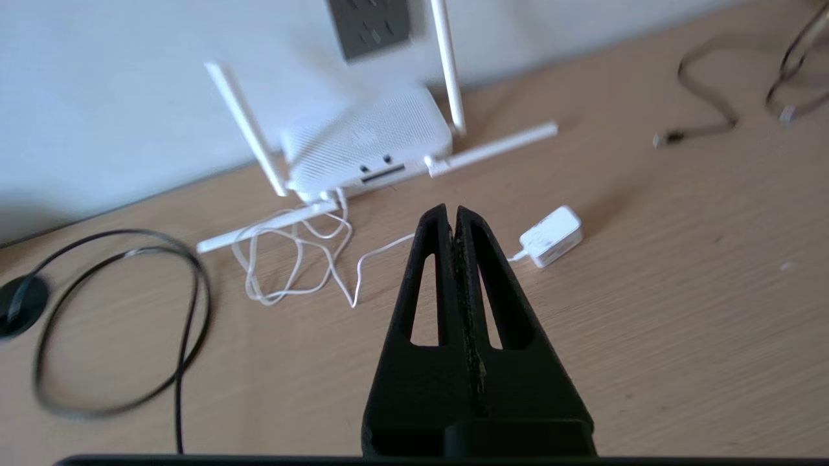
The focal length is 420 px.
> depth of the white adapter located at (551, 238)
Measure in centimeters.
about 41.5 cm
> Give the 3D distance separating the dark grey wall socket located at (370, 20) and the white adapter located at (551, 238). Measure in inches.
about 12.2 in
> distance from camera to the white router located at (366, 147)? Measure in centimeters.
about 52.7 cm
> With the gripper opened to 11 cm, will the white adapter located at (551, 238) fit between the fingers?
yes
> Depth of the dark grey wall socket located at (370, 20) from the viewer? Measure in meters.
about 0.470 m
